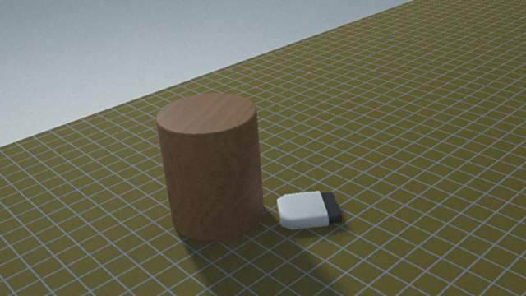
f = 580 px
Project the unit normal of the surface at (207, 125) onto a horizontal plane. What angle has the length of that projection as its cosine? ~90 deg.
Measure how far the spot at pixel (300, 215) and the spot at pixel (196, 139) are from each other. ~3.4 inches.
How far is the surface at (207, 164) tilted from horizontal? ~90 deg.
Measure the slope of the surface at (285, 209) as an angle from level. ~9 deg.
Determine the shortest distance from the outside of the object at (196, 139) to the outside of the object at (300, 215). ~0.4 inches.
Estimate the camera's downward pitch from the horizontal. ~28 deg.
